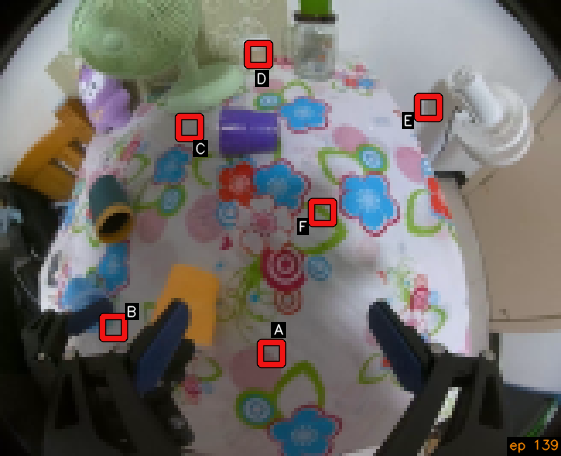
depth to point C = 31.7cm
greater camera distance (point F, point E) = point E
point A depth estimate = 21.0cm
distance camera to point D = 30.6cm
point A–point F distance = 16.9cm
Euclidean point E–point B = 100.0cm
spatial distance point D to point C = 20.2cm
